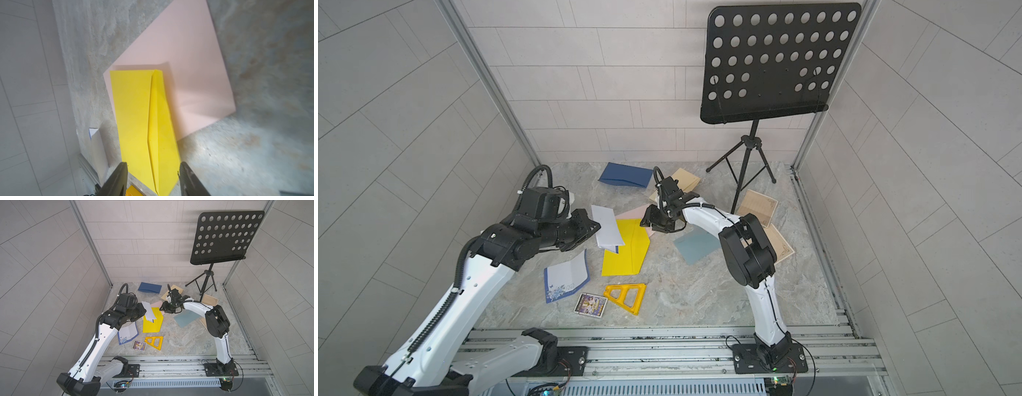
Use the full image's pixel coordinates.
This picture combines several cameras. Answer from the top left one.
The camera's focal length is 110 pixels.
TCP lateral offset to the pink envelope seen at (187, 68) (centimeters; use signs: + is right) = 4
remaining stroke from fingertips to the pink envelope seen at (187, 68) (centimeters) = 7
